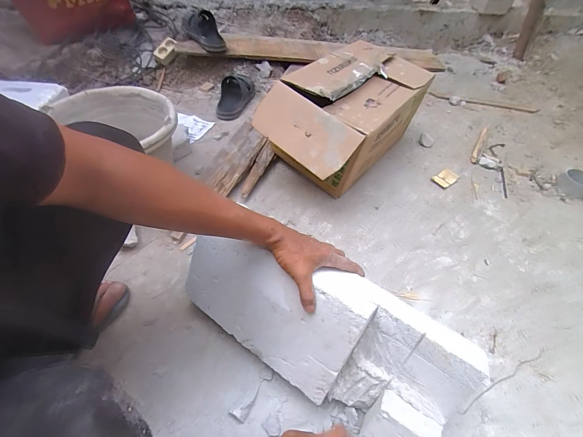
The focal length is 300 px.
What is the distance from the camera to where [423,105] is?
1.22 m

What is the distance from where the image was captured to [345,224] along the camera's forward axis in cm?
80.2

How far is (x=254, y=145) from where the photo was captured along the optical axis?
90.9 centimetres

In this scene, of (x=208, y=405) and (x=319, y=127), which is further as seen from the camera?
(x=319, y=127)

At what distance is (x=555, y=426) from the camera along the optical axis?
1.739ft

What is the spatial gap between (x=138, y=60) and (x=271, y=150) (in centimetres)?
77.1

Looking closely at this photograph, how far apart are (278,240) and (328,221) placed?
0.40 metres

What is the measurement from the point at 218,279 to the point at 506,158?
1.05m

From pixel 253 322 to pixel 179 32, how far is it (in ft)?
4.30

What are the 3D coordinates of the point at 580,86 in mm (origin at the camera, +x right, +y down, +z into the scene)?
(1335, -610, 1371)

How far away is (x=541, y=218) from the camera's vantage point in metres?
0.85

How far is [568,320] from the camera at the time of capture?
0.66 metres

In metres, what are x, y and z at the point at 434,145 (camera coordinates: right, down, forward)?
(0.496, -0.255, 1.034)

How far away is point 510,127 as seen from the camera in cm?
116.1

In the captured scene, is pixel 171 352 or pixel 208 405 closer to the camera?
pixel 208 405

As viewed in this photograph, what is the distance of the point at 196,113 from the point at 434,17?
1474 millimetres

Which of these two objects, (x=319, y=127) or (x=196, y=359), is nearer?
(x=196, y=359)

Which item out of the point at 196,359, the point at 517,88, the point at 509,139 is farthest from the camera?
the point at 517,88

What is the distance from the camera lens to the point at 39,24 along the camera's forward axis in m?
1.17

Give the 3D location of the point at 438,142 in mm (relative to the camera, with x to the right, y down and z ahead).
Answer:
(523, -269, 1057)

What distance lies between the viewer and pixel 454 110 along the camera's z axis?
1218 mm

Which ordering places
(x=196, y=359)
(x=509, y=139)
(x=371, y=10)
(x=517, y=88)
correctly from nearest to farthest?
1. (x=196, y=359)
2. (x=509, y=139)
3. (x=517, y=88)
4. (x=371, y=10)

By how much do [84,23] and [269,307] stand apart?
1401 mm
